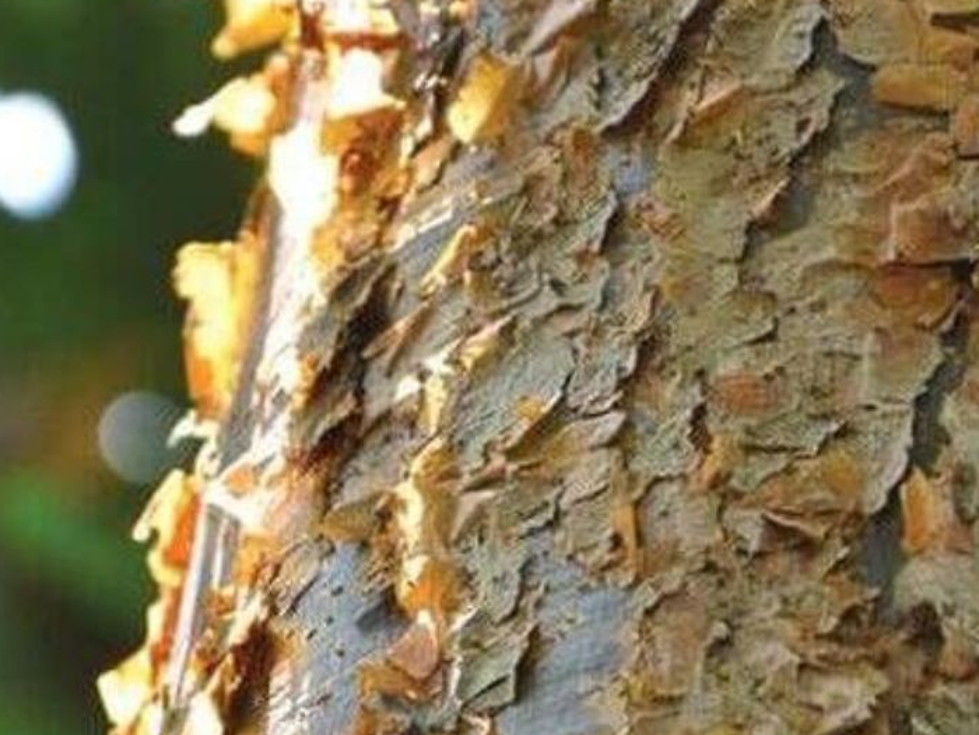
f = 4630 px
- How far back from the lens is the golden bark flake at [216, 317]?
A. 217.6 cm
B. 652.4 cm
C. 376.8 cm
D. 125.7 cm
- D.
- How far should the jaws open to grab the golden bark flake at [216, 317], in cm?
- 1.7 cm.
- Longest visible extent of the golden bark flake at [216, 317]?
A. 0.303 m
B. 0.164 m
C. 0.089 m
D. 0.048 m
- D.
